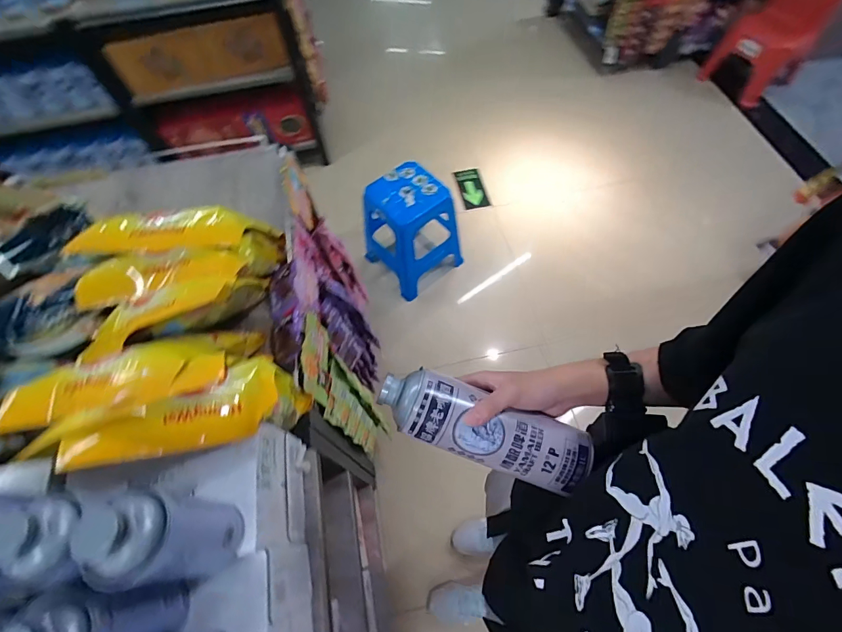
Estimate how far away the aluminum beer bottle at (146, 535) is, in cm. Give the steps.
Endpoints: (70, 548), (244, 525)
Physical size ≈ 18.5 cm
Size in the image = √((244 - 70)² + (548 - 525)²) = 176 px
Focal length ≈ 400 px
Distance = focal length · physical size / size in the image = 400 · 18.5 / 176 = 42.0 cm
